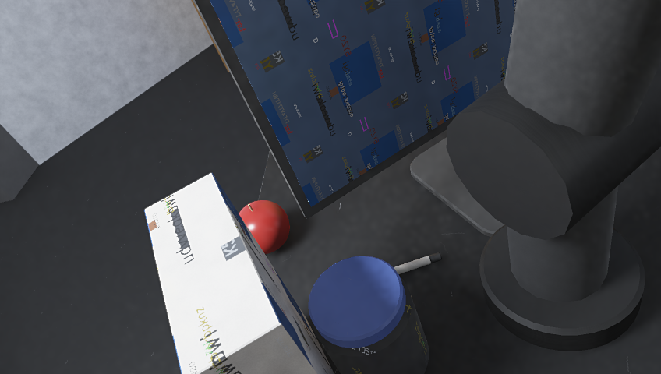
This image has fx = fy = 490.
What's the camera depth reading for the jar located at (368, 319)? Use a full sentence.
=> The distance between the lens and the jar located at (368, 319) is 37.1 cm.
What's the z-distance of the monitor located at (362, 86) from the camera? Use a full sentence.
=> The z-distance from the camera to the monitor located at (362, 86) is 42.4 cm.
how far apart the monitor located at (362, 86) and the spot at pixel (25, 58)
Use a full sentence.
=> In the real scene, the monitor located at (362, 86) and the spot at pixel (25, 58) are separated by 238.7 cm, point to point.
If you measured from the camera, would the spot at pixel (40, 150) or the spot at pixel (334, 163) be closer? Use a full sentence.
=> Comparing how far the spot at pixel (40, 150) and the spot at pixel (334, 163) are from the camera, the nearer is the spot at pixel (334, 163).
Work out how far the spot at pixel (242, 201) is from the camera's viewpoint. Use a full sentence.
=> Seen from the camera, the spot at pixel (242, 201) lies at a depth of 176.3 cm.
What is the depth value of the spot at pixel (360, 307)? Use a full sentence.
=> Measured from the camera, the spot at pixel (360, 307) is 38.0 cm away.
